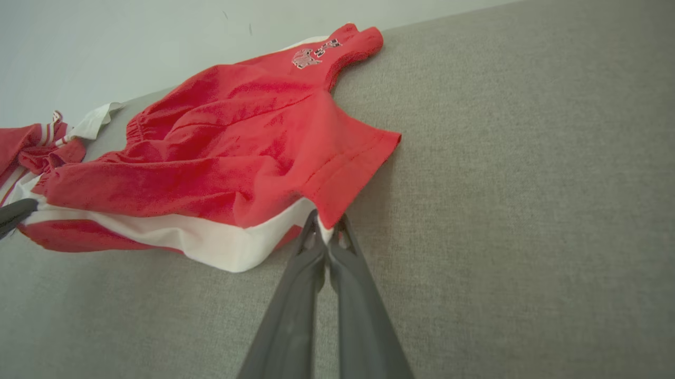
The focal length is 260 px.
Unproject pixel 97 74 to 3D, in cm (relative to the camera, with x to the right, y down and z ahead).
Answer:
(-57.0, -32.2, 58.4)

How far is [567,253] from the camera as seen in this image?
4.74 inches

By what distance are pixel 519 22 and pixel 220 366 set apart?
1.151 feet

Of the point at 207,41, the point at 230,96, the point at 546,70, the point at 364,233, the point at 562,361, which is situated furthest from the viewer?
the point at 207,41

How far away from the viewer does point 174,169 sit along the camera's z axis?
0.634ft

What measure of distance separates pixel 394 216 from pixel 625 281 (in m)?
0.109

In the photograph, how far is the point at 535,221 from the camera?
0.431ft

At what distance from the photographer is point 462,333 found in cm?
11.9

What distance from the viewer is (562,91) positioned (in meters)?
0.165

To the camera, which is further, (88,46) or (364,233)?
(88,46)

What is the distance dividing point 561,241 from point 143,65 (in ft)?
2.478

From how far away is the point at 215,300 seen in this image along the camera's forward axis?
0.171m

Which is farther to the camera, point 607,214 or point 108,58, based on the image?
point 108,58

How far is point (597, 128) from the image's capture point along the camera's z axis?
146mm

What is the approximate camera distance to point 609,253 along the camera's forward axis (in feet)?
0.376

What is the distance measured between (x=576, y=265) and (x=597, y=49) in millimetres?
173

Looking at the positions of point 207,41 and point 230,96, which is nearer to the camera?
point 230,96

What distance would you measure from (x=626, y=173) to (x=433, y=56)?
6.55 inches

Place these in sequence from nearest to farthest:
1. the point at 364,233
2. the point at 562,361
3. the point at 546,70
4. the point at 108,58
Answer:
the point at 562,361 < the point at 364,233 < the point at 546,70 < the point at 108,58

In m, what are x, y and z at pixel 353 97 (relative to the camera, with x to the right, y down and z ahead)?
(0.013, -0.099, 0.227)

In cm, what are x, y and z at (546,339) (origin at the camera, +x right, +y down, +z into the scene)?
(9.0, 5.6, 10.8)

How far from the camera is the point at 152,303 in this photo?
18.9 centimetres

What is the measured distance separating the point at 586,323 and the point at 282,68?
31.5cm
